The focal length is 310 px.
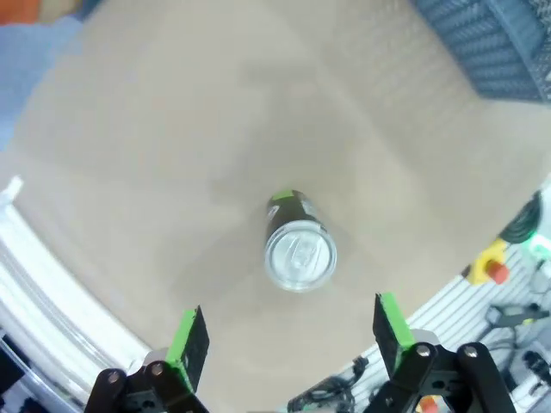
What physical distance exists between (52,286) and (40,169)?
6.94 inches

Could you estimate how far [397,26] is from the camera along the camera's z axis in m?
0.306

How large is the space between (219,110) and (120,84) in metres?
0.131

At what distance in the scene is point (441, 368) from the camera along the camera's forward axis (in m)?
0.094

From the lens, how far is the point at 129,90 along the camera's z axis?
1.035ft

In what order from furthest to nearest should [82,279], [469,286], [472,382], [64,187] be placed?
[469,286] → [82,279] → [64,187] → [472,382]

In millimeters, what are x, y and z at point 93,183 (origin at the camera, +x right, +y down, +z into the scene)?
(-239, -50, 344)

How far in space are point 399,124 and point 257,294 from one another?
27.9 cm

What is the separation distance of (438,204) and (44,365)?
724 mm

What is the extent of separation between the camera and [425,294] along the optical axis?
0.413 metres

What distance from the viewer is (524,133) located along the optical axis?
349 mm

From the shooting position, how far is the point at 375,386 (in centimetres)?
62.4

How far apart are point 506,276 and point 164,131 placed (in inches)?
23.43

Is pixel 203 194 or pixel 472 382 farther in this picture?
pixel 203 194

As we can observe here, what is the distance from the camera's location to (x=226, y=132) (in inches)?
13.32

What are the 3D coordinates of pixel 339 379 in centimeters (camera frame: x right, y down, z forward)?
(12.8, 34.5, 62.2)

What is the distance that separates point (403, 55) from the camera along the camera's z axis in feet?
1.043

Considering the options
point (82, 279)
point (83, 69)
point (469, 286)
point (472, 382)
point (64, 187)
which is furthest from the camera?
point (469, 286)

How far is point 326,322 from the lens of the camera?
1.364ft

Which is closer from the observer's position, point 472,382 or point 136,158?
point 472,382

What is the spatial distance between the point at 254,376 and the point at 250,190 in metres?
0.284

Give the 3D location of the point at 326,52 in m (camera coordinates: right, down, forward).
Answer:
(0.051, -0.194, 0.316)
